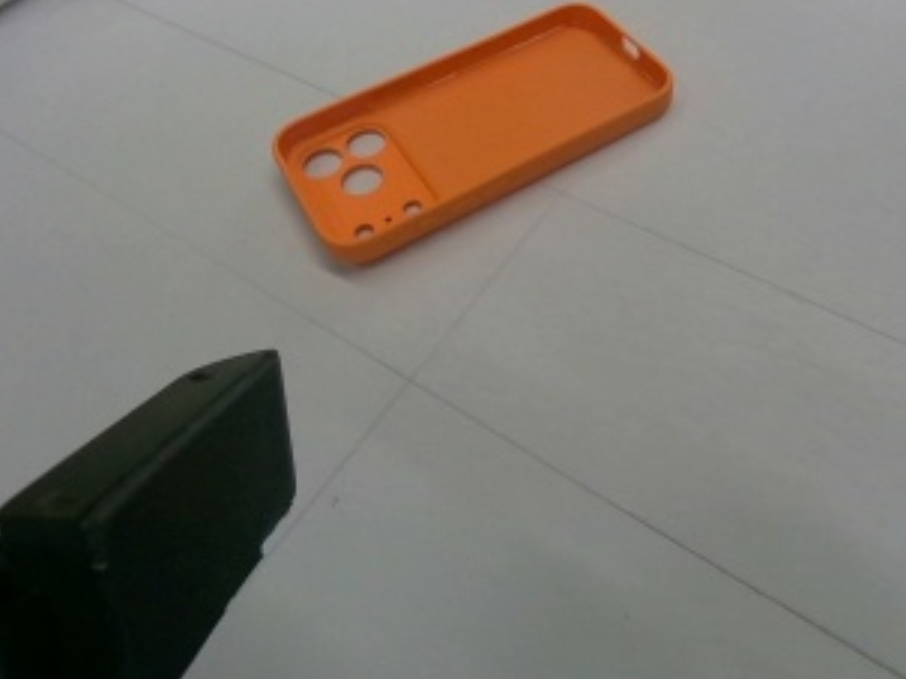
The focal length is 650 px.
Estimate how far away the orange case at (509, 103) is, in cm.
27.6
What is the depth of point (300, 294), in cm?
23.6
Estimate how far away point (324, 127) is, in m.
0.272
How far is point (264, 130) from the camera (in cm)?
28.1
